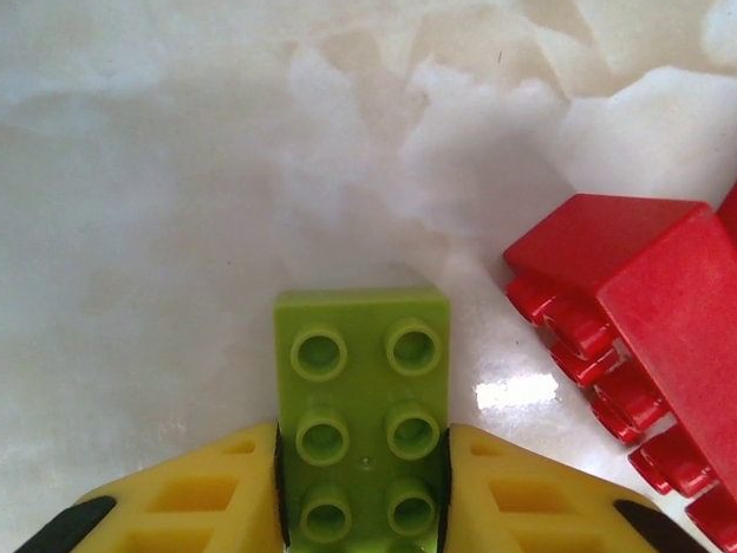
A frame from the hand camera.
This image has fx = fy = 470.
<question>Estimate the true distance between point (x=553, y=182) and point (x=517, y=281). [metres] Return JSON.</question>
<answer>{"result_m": 0.021}</answer>
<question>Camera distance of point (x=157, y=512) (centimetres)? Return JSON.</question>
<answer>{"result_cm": 5.9}</answer>
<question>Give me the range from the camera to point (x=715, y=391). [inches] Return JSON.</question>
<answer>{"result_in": 2.6}</answer>
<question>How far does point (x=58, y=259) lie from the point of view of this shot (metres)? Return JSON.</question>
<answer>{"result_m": 0.083}</answer>
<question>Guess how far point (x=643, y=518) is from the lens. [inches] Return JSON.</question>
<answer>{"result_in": 2.3}</answer>
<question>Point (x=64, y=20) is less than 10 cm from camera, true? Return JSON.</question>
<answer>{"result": true}</answer>
